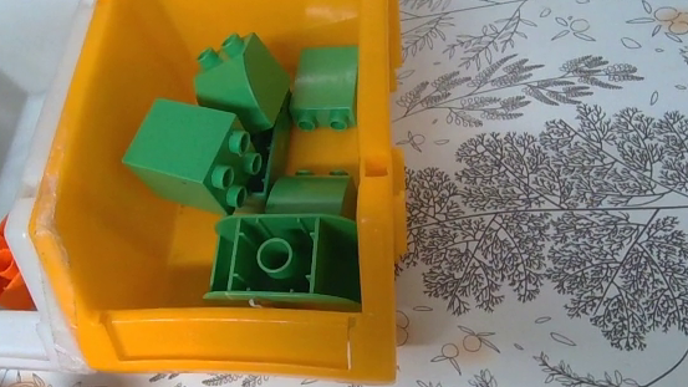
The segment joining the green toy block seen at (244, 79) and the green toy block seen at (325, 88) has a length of 1.9 inches.
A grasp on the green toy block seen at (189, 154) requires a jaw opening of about 1.9 inches.
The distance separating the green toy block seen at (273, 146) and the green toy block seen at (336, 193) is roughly 1.6 inches.
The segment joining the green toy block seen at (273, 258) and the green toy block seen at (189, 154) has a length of 2.0 inches.
